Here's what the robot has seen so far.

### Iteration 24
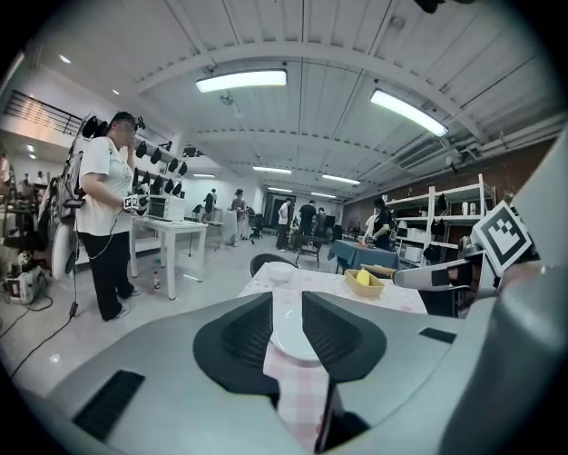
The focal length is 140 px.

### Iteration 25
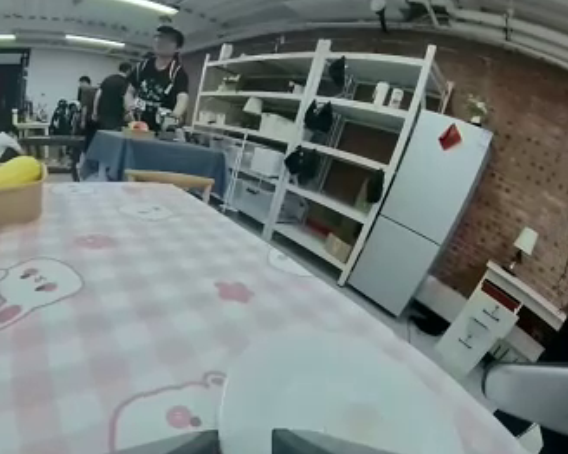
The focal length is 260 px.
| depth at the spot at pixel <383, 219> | 2.4 m. |
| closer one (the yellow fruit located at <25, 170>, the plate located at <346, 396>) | The plate. |
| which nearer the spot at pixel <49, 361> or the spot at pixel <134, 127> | The spot at pixel <49, 361>. |
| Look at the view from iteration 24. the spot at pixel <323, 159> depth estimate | 4.1 m. |
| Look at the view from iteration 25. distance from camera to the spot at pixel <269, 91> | 3.7 m. |
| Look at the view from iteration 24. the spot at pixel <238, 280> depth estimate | 2.0 m. |
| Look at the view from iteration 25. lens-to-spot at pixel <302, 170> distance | 3.0 m. |
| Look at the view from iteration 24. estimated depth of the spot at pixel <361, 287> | 0.4 m. |
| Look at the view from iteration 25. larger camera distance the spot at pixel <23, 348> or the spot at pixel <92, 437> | The spot at pixel <23, 348>. |
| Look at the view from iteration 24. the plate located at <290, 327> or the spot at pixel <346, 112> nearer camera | The plate located at <290, 327>. |
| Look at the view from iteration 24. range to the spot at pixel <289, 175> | 5.4 m. |
